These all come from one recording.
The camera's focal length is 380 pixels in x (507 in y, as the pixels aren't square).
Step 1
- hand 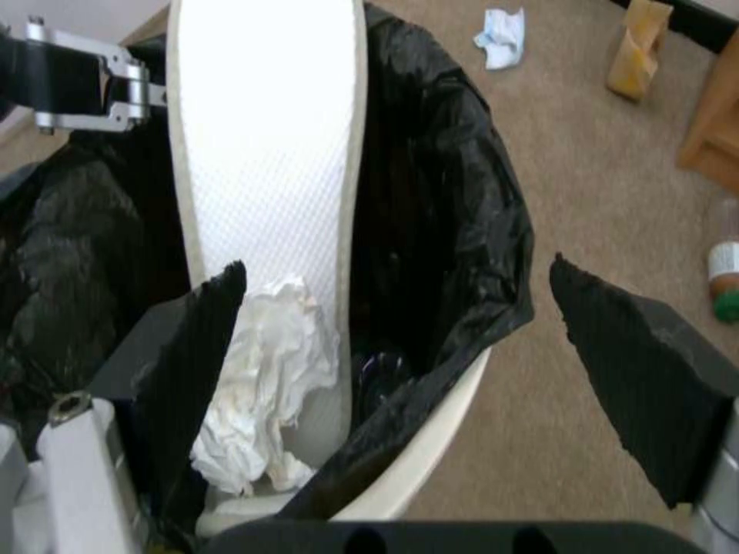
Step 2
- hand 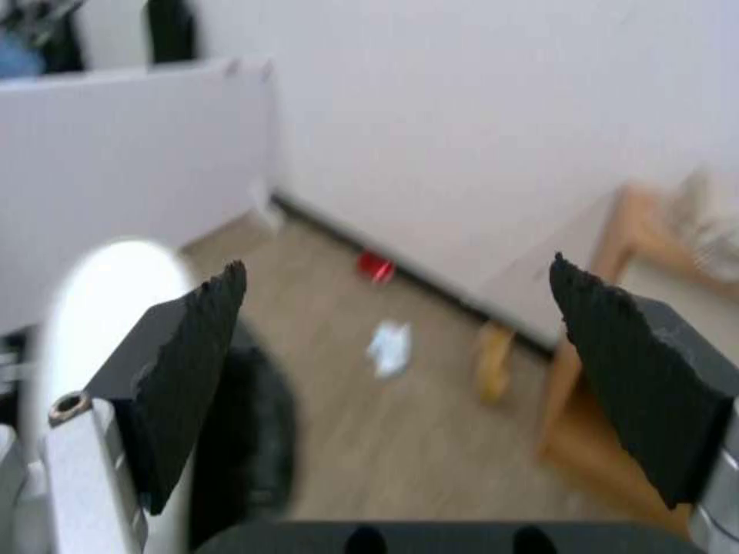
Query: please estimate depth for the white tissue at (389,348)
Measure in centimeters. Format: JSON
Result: {"value_cm": 99.5}
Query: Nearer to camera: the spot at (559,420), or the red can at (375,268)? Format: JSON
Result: {"value": "spot at (559,420)"}
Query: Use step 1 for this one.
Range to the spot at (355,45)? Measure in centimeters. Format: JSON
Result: {"value_cm": 20.9}
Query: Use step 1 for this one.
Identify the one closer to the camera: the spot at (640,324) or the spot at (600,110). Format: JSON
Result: {"value": "spot at (640,324)"}
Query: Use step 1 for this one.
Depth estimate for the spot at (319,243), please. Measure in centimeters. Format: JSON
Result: {"value_cm": 21.1}
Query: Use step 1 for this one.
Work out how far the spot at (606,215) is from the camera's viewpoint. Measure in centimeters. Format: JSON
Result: {"value_cm": 66.5}
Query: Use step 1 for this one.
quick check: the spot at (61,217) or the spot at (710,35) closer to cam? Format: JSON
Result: {"value": "spot at (61,217)"}
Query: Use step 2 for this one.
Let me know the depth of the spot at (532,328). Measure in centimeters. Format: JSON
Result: {"value_cm": 108.5}
